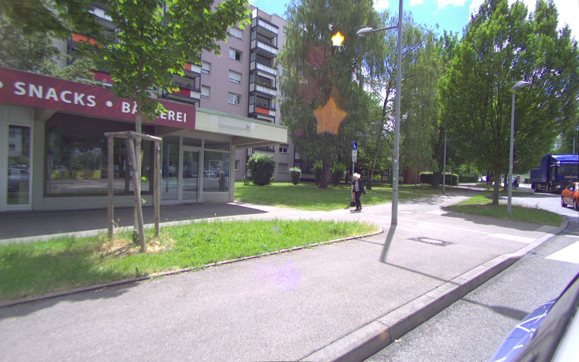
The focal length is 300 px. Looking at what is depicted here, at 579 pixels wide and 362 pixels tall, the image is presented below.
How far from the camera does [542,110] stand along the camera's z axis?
499 inches

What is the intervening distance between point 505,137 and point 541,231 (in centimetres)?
646

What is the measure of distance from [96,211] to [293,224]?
654 cm

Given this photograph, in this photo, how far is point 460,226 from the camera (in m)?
9.03

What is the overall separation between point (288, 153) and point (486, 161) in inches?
1233

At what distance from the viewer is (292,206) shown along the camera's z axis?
13142 millimetres

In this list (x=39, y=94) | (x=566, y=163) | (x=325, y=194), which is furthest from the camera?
(x=566, y=163)

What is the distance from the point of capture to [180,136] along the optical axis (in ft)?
41.1

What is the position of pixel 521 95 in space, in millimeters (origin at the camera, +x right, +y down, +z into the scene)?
(11059, -3701, 14013)

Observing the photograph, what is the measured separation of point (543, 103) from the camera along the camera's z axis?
13288 mm

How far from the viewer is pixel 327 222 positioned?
8.07 m

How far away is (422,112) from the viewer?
2410 centimetres

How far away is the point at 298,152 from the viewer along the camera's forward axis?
29.9 metres

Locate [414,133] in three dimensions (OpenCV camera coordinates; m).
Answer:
(10.07, -3.32, 23.41)

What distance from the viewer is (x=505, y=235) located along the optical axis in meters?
7.78

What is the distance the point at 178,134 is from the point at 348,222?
26.8 ft

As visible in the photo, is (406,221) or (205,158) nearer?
(406,221)

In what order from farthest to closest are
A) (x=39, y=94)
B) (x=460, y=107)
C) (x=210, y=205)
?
(x=460, y=107) → (x=210, y=205) → (x=39, y=94)

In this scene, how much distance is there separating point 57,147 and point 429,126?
2490cm

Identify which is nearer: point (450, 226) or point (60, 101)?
point (60, 101)

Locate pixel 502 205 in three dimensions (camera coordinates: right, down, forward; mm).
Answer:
(10215, 1281, 14120)

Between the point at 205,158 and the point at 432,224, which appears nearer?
the point at 432,224

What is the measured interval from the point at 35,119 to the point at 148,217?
4.52m
